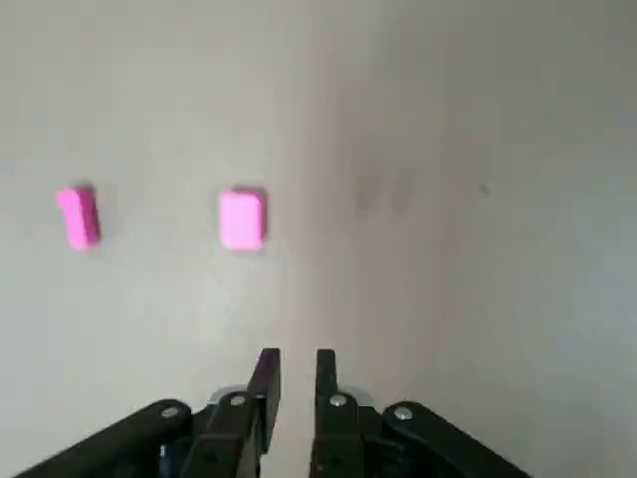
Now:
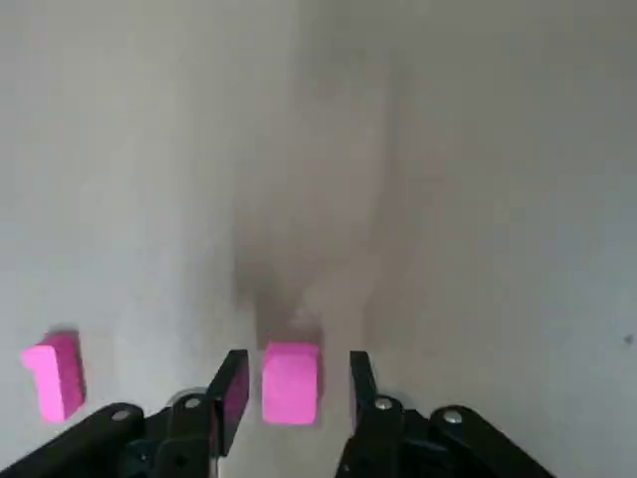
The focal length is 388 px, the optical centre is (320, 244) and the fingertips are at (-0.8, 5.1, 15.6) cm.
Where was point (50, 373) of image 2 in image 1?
[75, 213]
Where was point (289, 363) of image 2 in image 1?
[237, 206]
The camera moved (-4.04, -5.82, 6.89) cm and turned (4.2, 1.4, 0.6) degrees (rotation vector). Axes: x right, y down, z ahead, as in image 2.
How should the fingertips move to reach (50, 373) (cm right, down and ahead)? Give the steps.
Match in image 1: (75, 213)
Lens distortion: small
Corrected for the turn = (75, 213) rotated by (-4.2, -1.4, -0.6) degrees = (62, 244)
Disparity in y = 244 - 373 = -129 px
Pixels from centre = 244 - 244 = 0 px
Depth = (focal length × move down - pixels from centre × move ahead) / disparity = (388 × (-5.82) - 0 × 6.89) / (-129) = (-2258.16 - 0) / (-129) = -2258.16 / (-129) = 17.5 cm
Right of the camera ≈ -12.4 cm
Down from the camera ≈ 5.9 cm
From the fingertips = (right, down, depth) - fingertips = (-12.4, 5.9, 17.5) - (-0.8, 5.1, 15.6) = (-11.6, 0.8, 1.9) cm
If I closed now, would that point be between the fingertips? no
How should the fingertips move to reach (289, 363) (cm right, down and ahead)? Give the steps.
Match in image 1: (237, 206)
Lens distortion: small
Corrected for the turn = (237, 206) rotated by (-4.2, -1.4, -0.6) degrees = (227, 235)
Disparity in y = 235 - 363 = -128 px
Pixels from centre = 235 - 244 = -9 px
Depth = (focal length × move down - pixels from centre × move ahead) / disparity = (388 × (-5.82) - (-9) × 6.89) / (-128) = (-2258.16 - (-62.01)) / (-128) = -2196.15 / (-128) = 17.2 cm
Right of the camera = (x - centre x) × depth / focal length = (289 - 320) × 17.2 / 388 = -1.4 cm
Down from the camera = (y - centre y) × depth / focal length = (363 - 244) × 17.2 / 388 = 5.3 cm
From the fingertips = (right, down, depth) - fingertips = (-1.4, 5.3, 17.2) - (-0.8, 5.1, 15.6) = (-0.6, 0.2, 1.6) cm
If I closed now, would that point be between the fingertips? no
